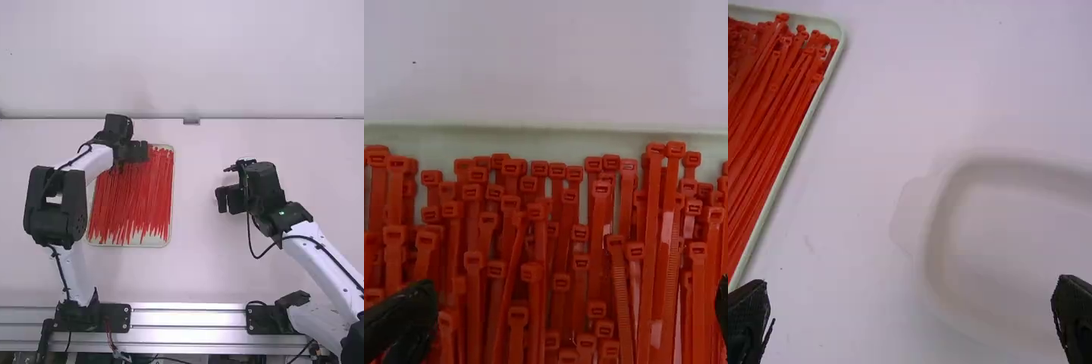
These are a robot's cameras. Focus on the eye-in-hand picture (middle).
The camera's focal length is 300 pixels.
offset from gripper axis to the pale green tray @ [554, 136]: Left: 12 millimeters, then up: 25 millimeters
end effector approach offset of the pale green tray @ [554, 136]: 87 millimeters
